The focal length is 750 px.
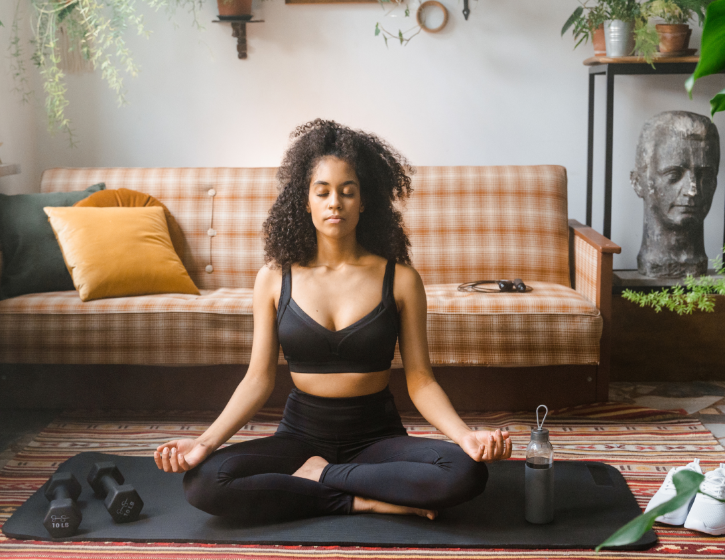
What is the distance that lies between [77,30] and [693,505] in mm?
2981

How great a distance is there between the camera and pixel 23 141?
332cm

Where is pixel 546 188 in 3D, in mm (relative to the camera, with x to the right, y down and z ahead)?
(735, -365, 3036)

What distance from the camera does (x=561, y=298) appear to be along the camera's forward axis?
101 inches

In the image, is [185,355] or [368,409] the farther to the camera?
[185,355]

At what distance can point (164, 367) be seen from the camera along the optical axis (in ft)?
8.51

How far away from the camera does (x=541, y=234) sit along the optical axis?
2972mm

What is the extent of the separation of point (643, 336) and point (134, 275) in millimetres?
1921

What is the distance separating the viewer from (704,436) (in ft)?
7.87

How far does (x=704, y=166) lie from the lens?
294 cm

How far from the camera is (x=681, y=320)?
290cm

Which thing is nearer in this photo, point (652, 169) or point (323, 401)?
point (323, 401)

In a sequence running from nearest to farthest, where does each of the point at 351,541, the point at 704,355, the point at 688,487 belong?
the point at 688,487
the point at 351,541
the point at 704,355

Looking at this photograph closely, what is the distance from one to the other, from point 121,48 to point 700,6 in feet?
7.81

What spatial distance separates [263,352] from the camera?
1871 millimetres

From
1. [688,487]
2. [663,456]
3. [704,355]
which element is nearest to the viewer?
[688,487]

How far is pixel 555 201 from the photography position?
3027mm

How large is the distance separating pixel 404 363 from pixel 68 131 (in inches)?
89.2

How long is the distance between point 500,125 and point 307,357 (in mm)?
2001

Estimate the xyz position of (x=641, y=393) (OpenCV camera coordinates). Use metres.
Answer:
(1.04, 0.43, 2.84)

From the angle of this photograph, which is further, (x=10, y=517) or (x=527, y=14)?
(x=527, y=14)

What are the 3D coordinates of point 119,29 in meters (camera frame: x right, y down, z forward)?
(-1.08, -1.11, 3.33)

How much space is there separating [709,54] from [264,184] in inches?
104
